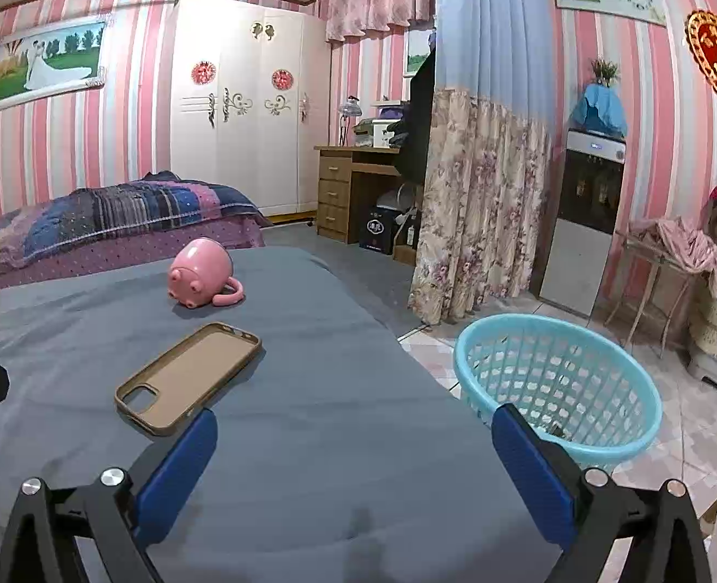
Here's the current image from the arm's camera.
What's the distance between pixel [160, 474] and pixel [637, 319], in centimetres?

183.7 centimetres

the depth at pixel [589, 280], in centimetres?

153.6 centimetres

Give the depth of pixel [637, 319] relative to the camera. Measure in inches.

48.1 inches

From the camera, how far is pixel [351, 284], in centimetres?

179.7 centimetres

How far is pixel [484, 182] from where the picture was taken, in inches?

48.3 inches

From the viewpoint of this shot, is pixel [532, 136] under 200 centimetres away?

Yes

